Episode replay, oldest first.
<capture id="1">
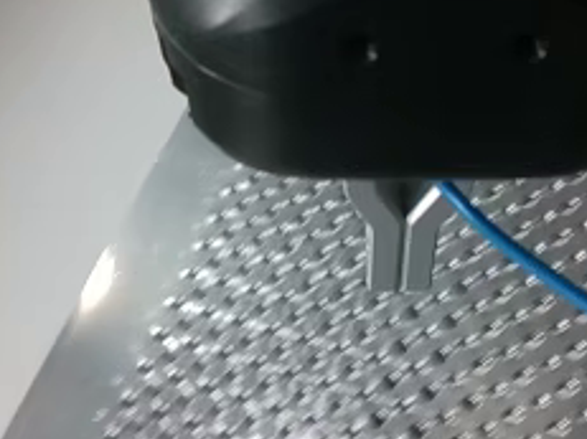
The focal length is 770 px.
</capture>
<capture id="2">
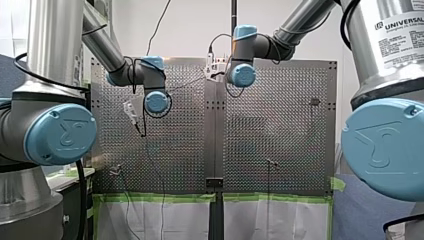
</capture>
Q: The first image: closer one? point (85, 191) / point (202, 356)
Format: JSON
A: {"result": "point (202, 356)"}
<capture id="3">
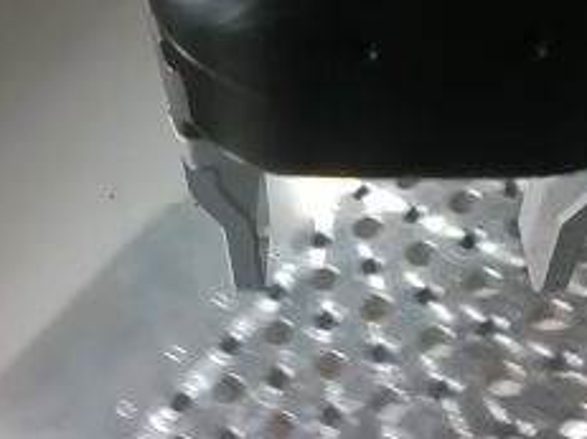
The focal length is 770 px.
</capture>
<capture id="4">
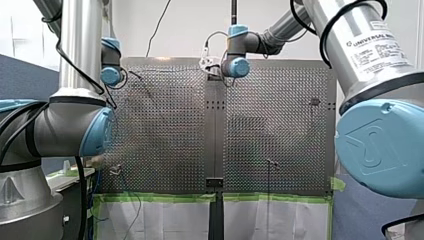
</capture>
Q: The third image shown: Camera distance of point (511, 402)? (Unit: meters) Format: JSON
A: {"result_m": 0.175}
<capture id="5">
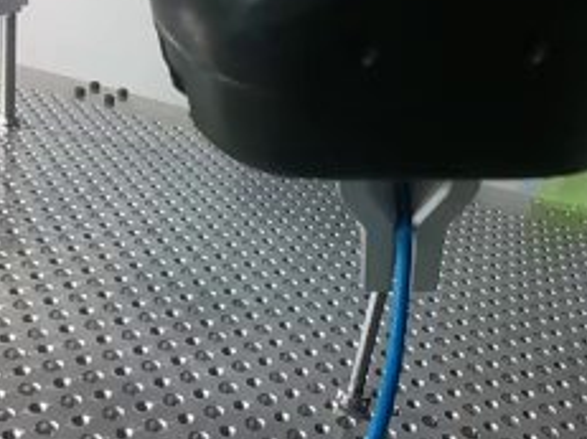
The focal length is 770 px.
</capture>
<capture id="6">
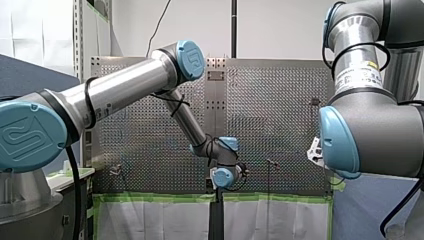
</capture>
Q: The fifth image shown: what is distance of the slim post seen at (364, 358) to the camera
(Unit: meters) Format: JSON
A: {"result_m": 0.374}
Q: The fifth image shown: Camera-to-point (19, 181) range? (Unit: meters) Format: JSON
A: {"result_m": 0.558}
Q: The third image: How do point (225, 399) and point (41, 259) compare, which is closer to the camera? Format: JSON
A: {"result": "point (225, 399)"}
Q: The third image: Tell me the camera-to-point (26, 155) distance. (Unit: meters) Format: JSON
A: {"result_m": 1.489}
